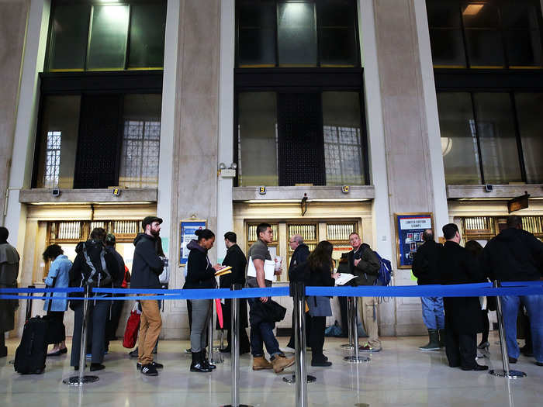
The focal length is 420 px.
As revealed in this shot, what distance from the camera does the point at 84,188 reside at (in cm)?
905

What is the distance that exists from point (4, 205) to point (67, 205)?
120 cm

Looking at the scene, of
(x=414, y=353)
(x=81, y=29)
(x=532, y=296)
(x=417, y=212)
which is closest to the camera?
(x=532, y=296)

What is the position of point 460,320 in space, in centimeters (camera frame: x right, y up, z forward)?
(222, -138, 489)

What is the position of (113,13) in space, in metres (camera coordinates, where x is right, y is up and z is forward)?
(-3.89, 4.68, 10.23)

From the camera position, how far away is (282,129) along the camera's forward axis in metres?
9.49

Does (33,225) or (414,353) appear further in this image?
(33,225)

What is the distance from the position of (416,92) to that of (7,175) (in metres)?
9.00

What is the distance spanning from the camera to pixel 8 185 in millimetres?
8773

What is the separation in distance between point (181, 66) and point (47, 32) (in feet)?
11.9

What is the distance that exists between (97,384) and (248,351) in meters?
2.57

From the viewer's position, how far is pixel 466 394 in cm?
393

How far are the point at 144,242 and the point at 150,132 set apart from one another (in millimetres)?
4961

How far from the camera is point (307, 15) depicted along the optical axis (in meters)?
10.2

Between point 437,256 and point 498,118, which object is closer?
point 437,256

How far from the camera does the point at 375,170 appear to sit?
8852 mm

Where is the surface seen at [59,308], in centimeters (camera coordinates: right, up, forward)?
(-290, -144, 568)

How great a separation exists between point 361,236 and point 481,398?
544 cm

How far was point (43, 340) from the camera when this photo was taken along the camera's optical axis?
16.6 feet

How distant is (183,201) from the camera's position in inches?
336

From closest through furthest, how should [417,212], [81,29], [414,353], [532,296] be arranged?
[532,296] → [414,353] → [417,212] → [81,29]

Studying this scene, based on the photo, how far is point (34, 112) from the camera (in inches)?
368

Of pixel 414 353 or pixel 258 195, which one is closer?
pixel 414 353
